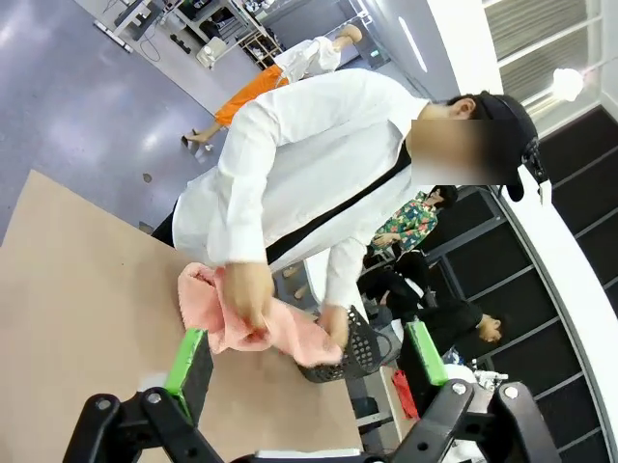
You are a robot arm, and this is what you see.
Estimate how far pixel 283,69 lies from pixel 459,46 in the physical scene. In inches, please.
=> 86.4 inches
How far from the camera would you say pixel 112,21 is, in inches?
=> 96.8 inches
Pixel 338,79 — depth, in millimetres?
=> 724 millimetres
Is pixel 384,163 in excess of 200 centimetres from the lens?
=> No
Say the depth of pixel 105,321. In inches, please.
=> 21.4 inches
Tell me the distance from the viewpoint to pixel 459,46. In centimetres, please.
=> 329.9 centimetres
